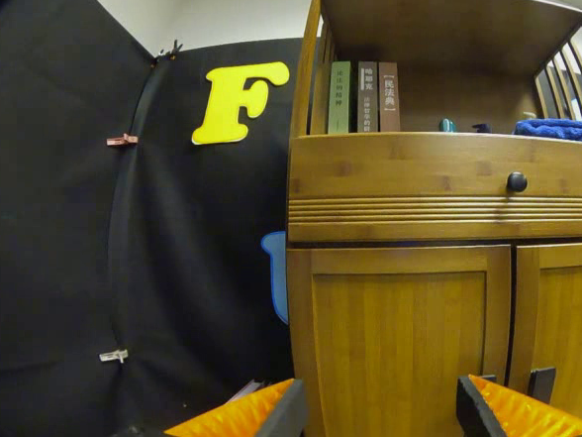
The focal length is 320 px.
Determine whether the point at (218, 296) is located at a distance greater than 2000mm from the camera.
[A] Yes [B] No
[B] No
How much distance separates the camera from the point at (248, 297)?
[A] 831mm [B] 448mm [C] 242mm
[A] 831mm
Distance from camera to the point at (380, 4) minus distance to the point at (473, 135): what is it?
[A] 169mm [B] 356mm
[A] 169mm
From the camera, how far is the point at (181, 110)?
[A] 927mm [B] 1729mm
[A] 927mm
